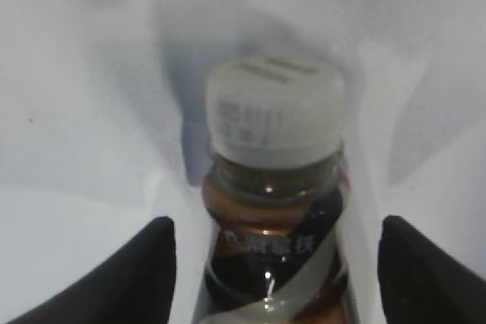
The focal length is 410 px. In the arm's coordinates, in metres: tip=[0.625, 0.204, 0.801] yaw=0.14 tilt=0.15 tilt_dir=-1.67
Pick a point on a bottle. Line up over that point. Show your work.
Bottle: pixel (275, 278)
Going straight down, the gripper lands at: (278, 246)
Gap right in the picture: about 0.000 m
Gap up in the picture: about 0.011 m (measured in the arm's xy plane; from this camera angle, the point appears below the landing spot)
Picture right, in the arm's axes = (cos(yaw), sin(yaw)) = (cos(0.14), sin(0.14)) = (0.990, 0.140)
Picture up, in the arm's axes = (-sin(yaw), cos(yaw)) = (-0.140, 0.990)
Move = gap right * picture right + gap up * picture up = 0.000 * (0.990, 0.140) + 0.011 * (-0.140, 0.990) = (-0.002, 0.011) m
Goal = tip + move = (0.625, 0.204) + (-0.002, 0.011) = (0.623, 0.215) m
Distance to move = sqrt((-0.002)^2 + 0.011^2) = 0.011 m
Already lined up (within 0.02 m)? 0.011 < 0.02, so yes
